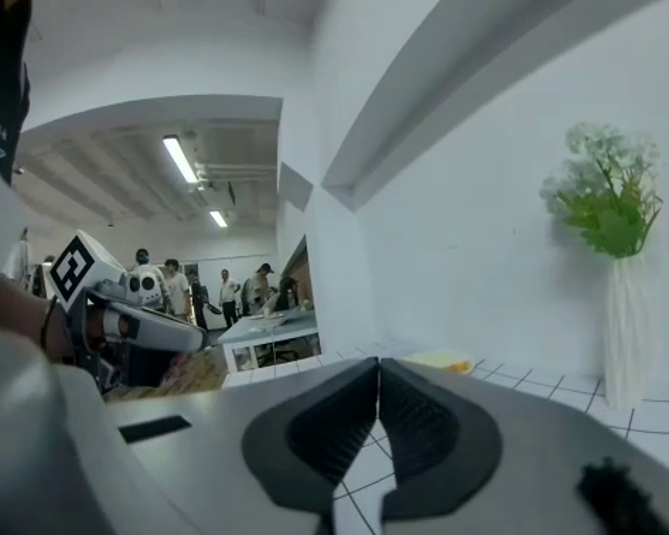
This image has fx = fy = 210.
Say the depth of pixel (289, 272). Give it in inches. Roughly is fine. 165in.
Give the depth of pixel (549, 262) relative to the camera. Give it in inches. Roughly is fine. 10in.
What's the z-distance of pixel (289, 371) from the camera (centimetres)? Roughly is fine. 60cm.
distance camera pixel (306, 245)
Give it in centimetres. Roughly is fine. 231cm.
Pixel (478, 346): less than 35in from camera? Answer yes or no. Yes.
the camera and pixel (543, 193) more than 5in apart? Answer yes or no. Yes.
